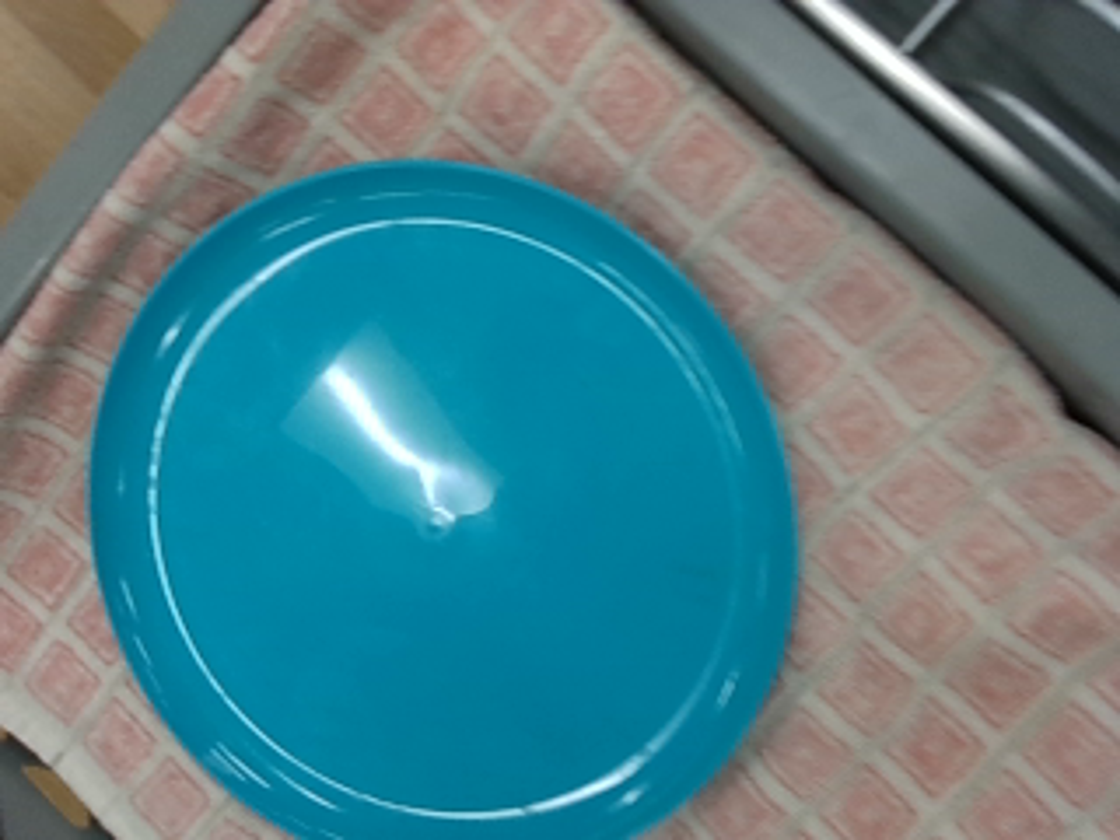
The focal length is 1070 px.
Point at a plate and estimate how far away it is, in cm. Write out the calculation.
Location: (442, 512)
Opposite edges: (92, 500), (789, 500)
Apparent size = 789 − 92 = 697 px
True size ≈ 17.5 cm
Depth = focal length × true size ÷ apparent size = 1070 × 17.5 ÷ 697 = 26.9 cm
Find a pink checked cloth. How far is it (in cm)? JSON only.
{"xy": [943, 708], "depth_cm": 25.3}
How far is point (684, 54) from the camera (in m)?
0.245
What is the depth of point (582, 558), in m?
0.261
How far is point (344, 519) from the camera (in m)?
0.271
